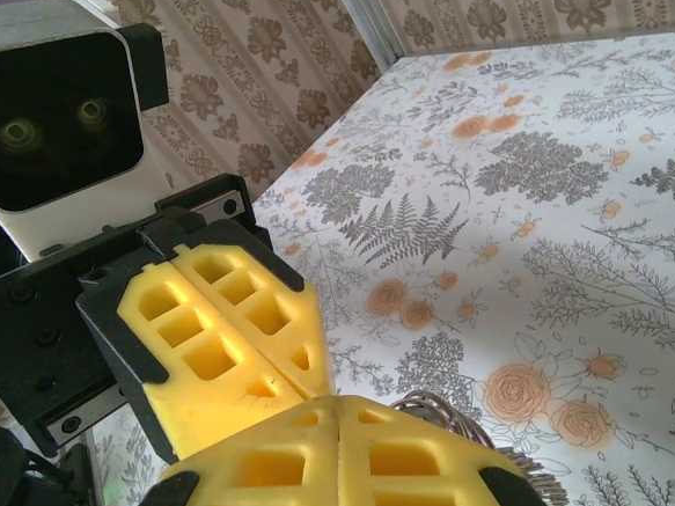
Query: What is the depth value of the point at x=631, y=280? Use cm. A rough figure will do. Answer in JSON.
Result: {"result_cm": 30}
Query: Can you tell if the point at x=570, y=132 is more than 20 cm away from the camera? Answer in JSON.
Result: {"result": true}
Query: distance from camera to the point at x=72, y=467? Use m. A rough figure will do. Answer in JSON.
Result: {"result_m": 0.48}
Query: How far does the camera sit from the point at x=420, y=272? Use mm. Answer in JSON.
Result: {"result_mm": 411}
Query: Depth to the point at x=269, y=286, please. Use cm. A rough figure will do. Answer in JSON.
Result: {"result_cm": 12}
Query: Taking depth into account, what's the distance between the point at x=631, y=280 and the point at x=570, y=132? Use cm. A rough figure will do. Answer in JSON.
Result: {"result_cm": 18}
